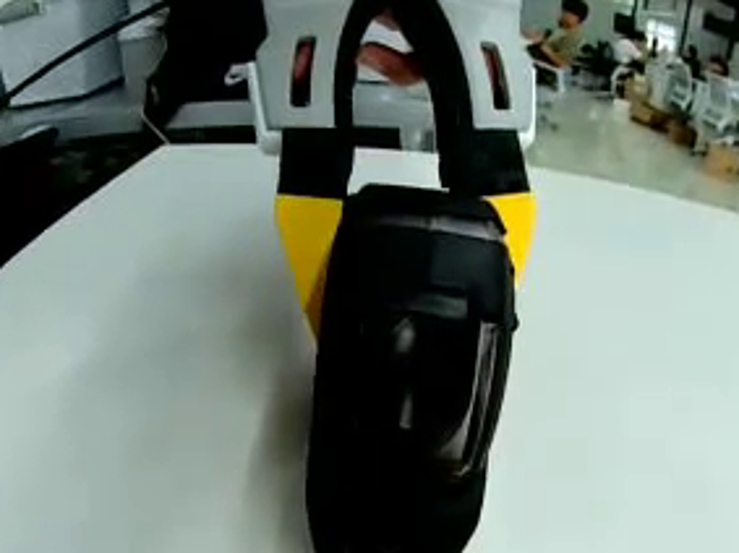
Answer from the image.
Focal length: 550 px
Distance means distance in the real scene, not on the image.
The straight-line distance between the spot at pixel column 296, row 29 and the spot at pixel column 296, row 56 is 0.9 cm.
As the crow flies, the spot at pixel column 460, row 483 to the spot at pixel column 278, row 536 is 6.2 cm.
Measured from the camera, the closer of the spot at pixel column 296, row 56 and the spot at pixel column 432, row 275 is the spot at pixel column 432, row 275.
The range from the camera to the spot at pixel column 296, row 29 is 15.9 cm.
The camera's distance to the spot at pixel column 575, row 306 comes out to 27.1 cm.
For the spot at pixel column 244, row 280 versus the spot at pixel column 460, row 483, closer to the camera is the spot at pixel column 460, row 483.
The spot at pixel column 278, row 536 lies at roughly 14.3 cm from the camera.
